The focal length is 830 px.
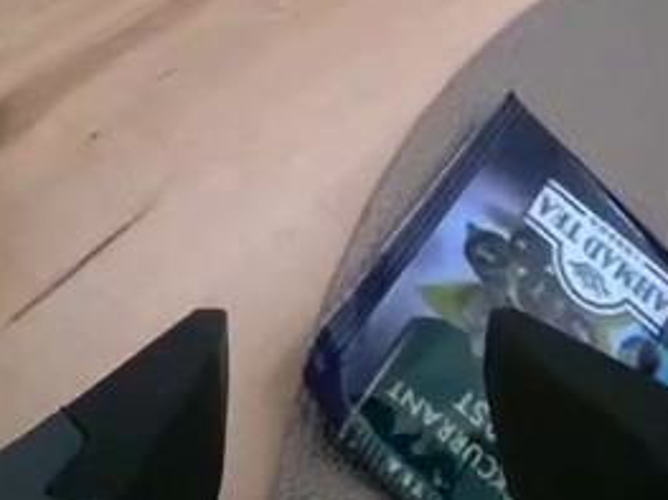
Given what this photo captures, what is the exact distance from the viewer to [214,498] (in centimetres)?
9.6

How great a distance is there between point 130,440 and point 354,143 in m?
0.094

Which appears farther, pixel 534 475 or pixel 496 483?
pixel 496 483

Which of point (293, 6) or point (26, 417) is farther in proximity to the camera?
point (293, 6)

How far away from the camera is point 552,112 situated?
17.4cm

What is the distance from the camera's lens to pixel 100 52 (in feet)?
0.465

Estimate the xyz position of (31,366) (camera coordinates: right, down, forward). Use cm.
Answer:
(-4.5, 1.7, 12.0)

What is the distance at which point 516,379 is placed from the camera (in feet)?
0.308

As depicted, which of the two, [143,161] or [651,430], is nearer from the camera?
[651,430]

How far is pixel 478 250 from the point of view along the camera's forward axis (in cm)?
15.0

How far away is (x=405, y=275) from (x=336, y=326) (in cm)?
1.6

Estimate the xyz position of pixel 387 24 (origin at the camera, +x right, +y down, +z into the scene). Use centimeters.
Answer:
(1.1, -4.6, 16.7)

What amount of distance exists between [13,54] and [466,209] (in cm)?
8.4

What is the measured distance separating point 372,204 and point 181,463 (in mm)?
80

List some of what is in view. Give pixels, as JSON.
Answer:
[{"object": "dark navy tea packet", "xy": [534, 315]}]

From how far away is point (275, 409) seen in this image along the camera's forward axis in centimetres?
13.1

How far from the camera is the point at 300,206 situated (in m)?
0.145

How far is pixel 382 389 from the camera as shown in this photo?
0.134 metres
